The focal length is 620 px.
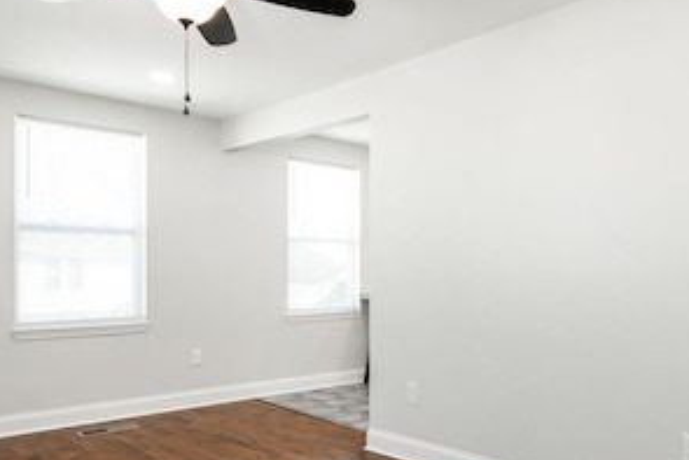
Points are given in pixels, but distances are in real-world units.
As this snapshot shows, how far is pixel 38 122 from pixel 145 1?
2119 mm

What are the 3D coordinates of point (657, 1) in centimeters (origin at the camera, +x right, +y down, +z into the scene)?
(141, -102, 272)

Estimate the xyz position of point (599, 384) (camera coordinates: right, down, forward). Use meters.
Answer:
(1.22, 0.74, 2.79)

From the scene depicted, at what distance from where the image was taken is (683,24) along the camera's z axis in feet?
8.60

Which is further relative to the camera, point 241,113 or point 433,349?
point 241,113

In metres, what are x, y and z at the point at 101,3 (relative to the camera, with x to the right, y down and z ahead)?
(-1.21, -1.14, 3.40)

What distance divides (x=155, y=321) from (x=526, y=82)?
364 centimetres

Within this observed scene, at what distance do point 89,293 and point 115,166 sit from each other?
1.05m

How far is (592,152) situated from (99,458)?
3.46m

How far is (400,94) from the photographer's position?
406 cm

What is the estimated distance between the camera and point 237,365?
577 cm

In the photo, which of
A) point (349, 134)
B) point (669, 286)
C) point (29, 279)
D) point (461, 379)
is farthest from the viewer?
point (349, 134)

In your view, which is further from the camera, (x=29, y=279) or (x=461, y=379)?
(x=29, y=279)

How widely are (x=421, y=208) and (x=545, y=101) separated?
1.02m

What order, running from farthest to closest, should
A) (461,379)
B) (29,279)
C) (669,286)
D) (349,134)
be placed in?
(349,134), (29,279), (461,379), (669,286)

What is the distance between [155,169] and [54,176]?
756 mm

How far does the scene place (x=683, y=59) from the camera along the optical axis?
8.55ft

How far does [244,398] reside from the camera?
18.8 feet

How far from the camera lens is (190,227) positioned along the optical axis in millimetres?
5596

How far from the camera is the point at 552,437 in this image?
296 centimetres

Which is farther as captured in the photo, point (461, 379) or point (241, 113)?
point (241, 113)

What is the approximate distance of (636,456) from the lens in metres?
2.62

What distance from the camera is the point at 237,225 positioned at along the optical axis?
19.2 ft
